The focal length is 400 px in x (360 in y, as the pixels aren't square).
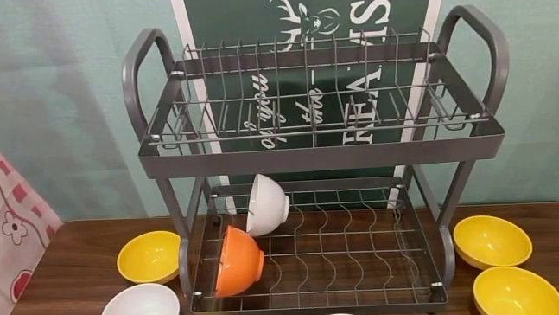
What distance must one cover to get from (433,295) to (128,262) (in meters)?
0.479

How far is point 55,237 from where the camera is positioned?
74.9 cm

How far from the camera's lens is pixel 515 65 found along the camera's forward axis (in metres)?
0.592

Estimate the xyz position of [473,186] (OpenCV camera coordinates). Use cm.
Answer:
(35.2, 5.9, 72.8)

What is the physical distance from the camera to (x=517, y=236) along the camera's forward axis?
1.979ft

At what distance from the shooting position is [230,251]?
52.0cm

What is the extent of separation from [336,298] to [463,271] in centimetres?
20.8

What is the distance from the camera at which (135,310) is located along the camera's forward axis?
21.13 inches

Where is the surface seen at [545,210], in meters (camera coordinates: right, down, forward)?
(0.494, 0.110, 0.736)

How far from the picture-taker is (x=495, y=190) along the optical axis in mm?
734

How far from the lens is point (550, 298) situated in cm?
51.3

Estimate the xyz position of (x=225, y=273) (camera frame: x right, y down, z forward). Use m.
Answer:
(-0.072, 0.169, 0.510)

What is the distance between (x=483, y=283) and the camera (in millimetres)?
540

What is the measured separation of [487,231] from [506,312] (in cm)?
14.8

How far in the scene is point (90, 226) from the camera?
78.3 cm
